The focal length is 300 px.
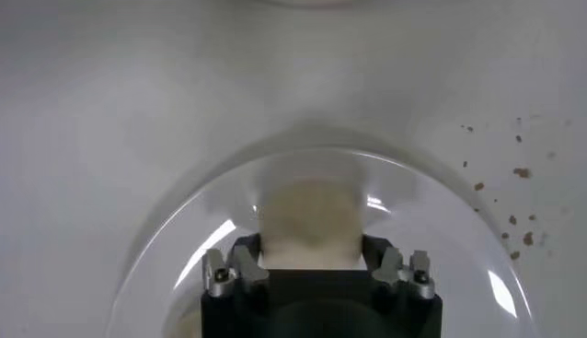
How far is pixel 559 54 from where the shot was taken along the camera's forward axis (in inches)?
10.47

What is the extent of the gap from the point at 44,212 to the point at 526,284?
404 mm

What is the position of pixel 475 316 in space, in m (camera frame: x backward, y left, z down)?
(-0.240, -0.147, 0.119)

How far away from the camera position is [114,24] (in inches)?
10.14

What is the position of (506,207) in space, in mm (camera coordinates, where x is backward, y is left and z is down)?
(-254, -183, 33)

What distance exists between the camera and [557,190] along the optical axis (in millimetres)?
257

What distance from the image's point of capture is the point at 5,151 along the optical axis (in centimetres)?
24.6

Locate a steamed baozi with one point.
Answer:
(307, 220)

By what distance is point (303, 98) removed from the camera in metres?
0.256

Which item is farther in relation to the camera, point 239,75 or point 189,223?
point 239,75

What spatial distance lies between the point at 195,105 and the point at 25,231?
0.553 ft

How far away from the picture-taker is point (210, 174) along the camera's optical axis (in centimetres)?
25.0

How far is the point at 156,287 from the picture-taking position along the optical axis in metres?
0.227

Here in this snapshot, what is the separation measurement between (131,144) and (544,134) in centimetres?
35.5

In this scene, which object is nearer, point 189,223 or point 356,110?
point 189,223

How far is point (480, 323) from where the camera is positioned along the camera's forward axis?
0.240m

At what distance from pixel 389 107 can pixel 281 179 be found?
0.372ft

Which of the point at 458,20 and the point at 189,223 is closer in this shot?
the point at 189,223
